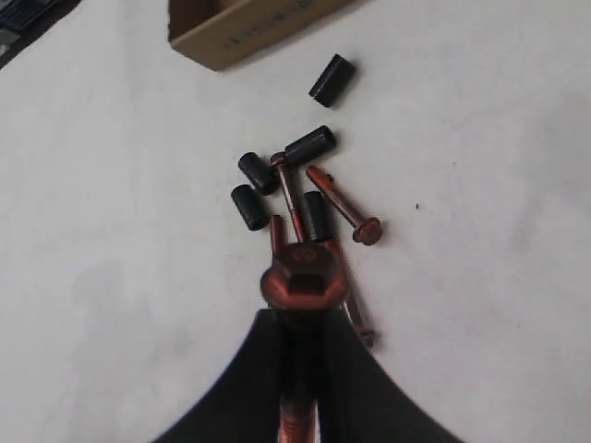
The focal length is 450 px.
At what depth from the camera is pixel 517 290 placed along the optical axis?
24.3cm

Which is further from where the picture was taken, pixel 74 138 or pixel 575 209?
pixel 74 138

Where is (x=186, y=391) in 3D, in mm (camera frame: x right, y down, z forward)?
(-91, 149, 359)

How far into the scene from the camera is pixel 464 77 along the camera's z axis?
0.910 feet

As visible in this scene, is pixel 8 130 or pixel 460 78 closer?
pixel 460 78

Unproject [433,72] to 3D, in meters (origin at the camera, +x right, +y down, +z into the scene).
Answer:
(0.084, -0.082, 0.289)

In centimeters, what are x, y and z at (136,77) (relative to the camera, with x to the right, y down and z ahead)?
(-16.8, -12.6, 46.4)

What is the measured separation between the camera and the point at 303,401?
11.1 cm

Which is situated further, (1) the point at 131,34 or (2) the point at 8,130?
(2) the point at 8,130

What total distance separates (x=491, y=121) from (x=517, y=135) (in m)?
0.017

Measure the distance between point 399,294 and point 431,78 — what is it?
0.450 ft

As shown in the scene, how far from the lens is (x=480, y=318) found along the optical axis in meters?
0.251

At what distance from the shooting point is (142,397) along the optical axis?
38.5 cm

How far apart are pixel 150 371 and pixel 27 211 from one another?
0.282m

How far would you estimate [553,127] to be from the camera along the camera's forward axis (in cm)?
24.6

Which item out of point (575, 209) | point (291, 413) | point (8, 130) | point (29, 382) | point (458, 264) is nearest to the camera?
point (291, 413)

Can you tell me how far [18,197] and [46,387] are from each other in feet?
0.766

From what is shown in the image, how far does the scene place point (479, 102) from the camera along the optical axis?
270 millimetres

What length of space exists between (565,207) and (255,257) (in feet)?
0.675

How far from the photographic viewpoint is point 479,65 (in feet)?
0.897

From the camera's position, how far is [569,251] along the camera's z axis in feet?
0.766

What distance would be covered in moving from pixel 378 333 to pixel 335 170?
0.112m

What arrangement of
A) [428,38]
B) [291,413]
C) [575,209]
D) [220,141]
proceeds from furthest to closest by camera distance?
[220,141]
[428,38]
[575,209]
[291,413]
